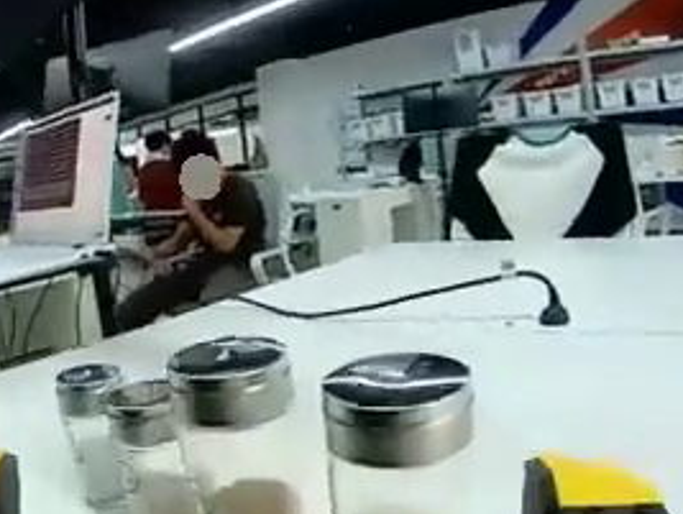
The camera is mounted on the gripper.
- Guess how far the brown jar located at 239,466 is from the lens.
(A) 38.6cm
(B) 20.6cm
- (B)
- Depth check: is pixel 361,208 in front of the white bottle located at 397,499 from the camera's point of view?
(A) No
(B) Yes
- (A)
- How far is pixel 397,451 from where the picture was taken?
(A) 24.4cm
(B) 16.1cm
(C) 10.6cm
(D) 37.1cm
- (B)
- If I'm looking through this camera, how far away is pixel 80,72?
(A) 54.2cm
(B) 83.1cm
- (B)
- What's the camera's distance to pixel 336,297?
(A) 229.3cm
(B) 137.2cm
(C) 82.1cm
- (C)
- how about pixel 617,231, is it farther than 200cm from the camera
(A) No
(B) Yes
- (A)
